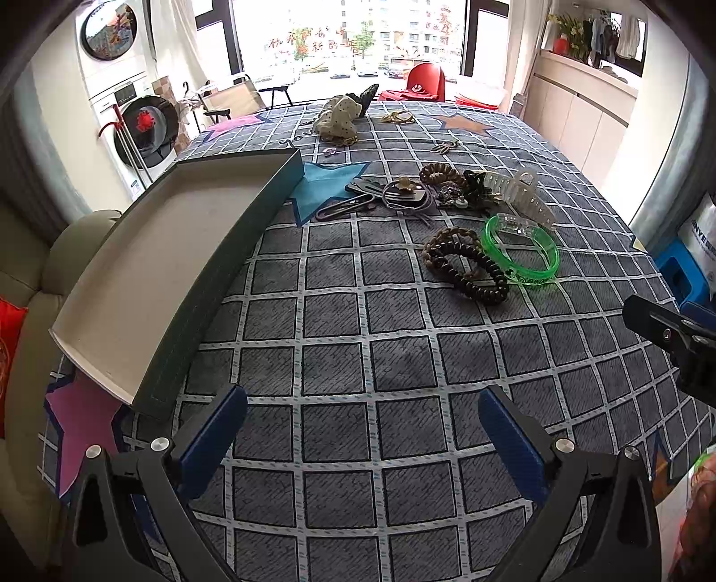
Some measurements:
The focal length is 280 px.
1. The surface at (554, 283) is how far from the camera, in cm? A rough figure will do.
Maybe 20 cm.
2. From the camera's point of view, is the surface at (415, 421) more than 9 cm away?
yep
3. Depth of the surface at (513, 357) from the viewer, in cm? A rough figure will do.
Depth: 16 cm.
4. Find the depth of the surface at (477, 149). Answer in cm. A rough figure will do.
Roughly 34 cm.
